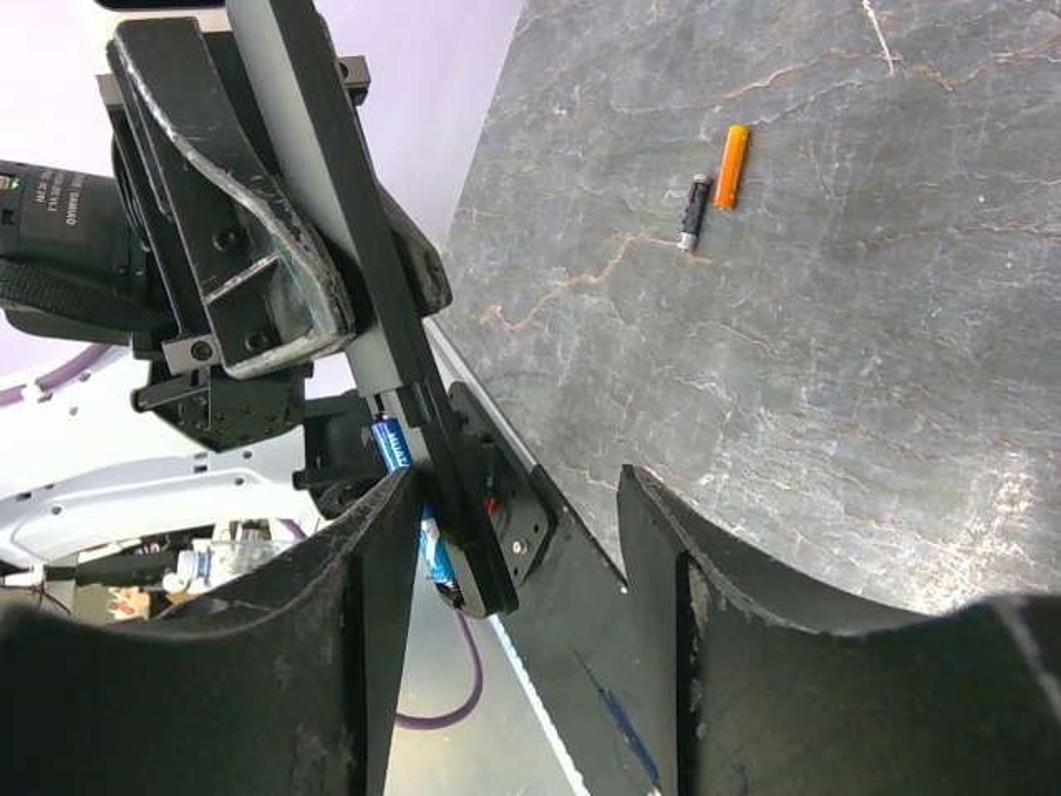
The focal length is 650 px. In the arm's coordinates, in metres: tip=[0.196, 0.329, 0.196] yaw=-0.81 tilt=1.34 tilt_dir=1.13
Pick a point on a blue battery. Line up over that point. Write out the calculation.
Blue battery: pixel (388, 435)
Where the gripper would land: (517, 478)
Error right in the picture ≈ -0.015 m
Error up in the picture ≈ 0.010 m
Picture right, in the arm's axes = (cos(yaw), sin(yaw)) = (cos(-0.81), sin(-0.81)) = (0.689, -0.724)
Picture up, in the arm's axes = (-sin(yaw), cos(yaw)) = (0.724, 0.689)
Move = error right · picture right + error up · picture up = -0.015 · (0.689, -0.724) + 0.010 · (0.724, 0.689) = (-0.003, 0.018) m
Goal = tip + move = (0.196, 0.329) + (-0.003, 0.018) = (0.193, 0.347) m
Length of the move = √((-0.003)² + 0.018²) = 0.018 m
Already lined up (within 0.02 m)? 0.018 < 0.02, so yes
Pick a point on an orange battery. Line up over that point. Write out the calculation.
Orange battery: pixel (738, 133)
Where the gripper would land: (517, 478)
Error right in the picture ≈ -0.056 m (as if seen from straight overhead; perspective puts the point's pixel right of the landing spot)
Error up in the picture ≈ 0.201 m
Picture right, in the arm's axes = (cos(yaw), sin(yaw)) = (cos(-0.81), sin(-0.81)) = (0.689, -0.724)
Picture up, in the arm's axes = (-sin(yaw), cos(yaw)) = (0.724, 0.689)
Move = error right · picture right + error up · picture up = -0.056 · (0.689, -0.724) + 0.201 · (0.724, 0.689) = (0.107, 0.179) m
Goal = tip + move = (0.196, 0.329) + (0.107, 0.179) = (0.303, 0.508) m
Length of the move = √(0.107² + 0.179²) = 0.209 m
Already lined up (within 0.02 m)? 0.209 ≥ 0.02, so no
